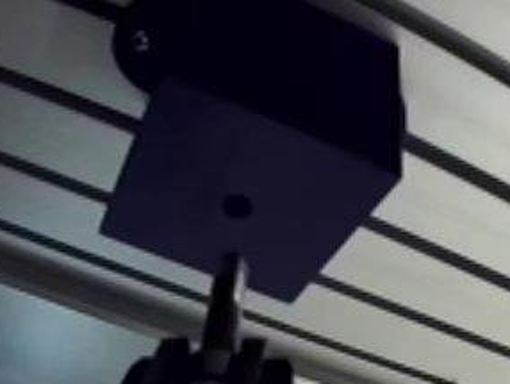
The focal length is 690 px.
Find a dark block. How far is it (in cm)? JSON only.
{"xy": [263, 170], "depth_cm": 19.7}
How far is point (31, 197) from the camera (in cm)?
31.1
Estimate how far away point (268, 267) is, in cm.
23.2
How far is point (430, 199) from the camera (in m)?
0.301
